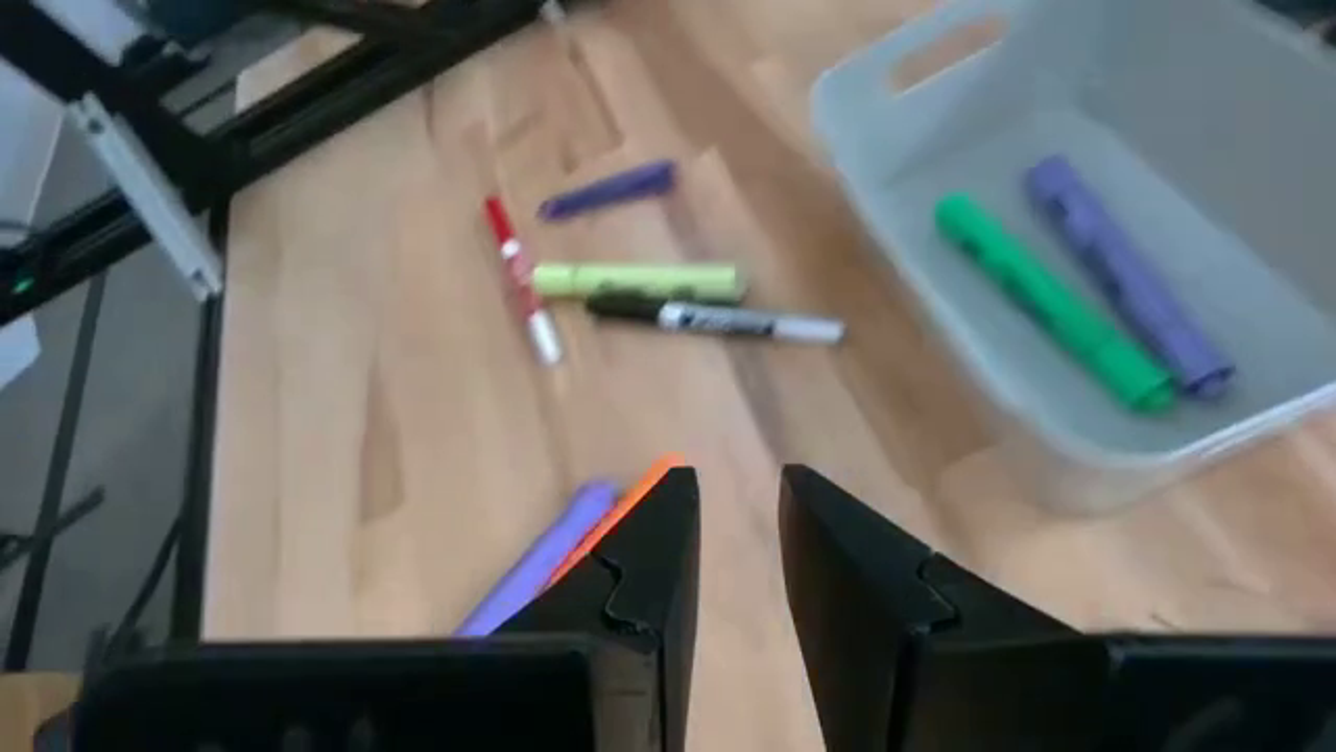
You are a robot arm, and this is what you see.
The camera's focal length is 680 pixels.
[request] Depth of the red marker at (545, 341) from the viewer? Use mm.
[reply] Around 361 millimeters
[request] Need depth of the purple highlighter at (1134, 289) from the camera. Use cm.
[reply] Around 26.1 centimeters
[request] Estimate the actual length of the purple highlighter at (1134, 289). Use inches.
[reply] Around 4.7 inches
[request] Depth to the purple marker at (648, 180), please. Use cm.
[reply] Around 39.2 centimeters
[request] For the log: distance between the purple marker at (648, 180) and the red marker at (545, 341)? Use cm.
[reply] Around 11.3 centimeters
